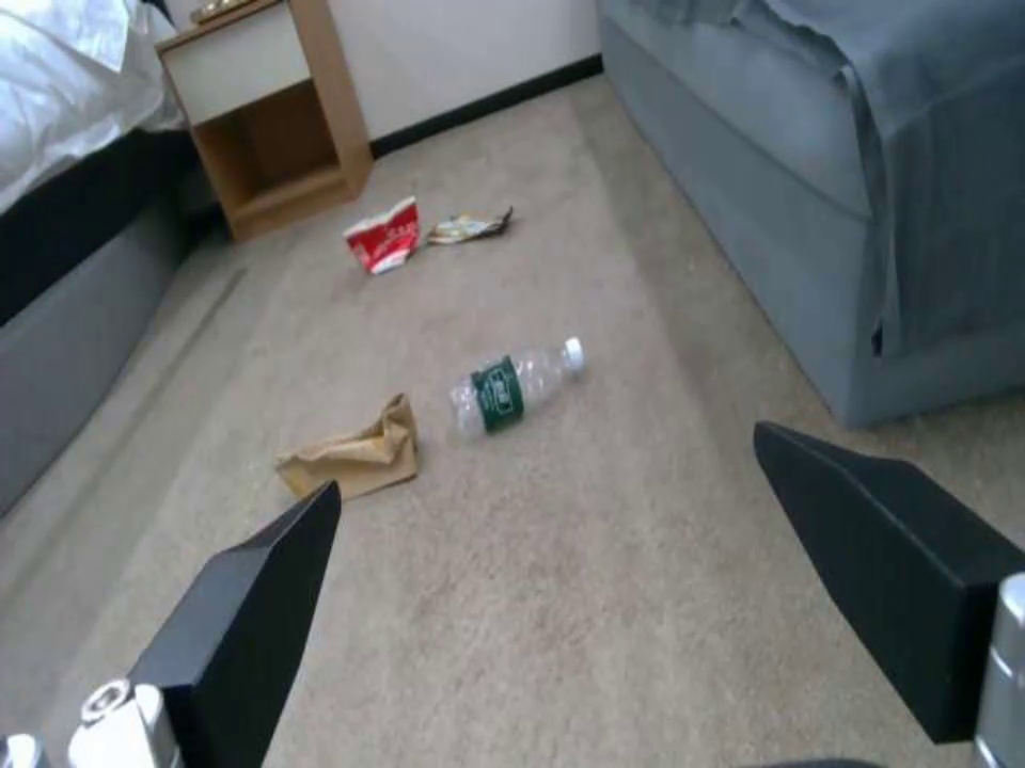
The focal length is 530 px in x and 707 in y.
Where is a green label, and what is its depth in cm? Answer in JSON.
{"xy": [500, 398], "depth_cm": 63.5}
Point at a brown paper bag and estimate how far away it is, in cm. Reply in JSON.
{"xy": [368, 460], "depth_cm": 63.2}
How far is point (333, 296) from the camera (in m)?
1.092
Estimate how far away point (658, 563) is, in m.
0.474
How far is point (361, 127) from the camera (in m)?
1.667
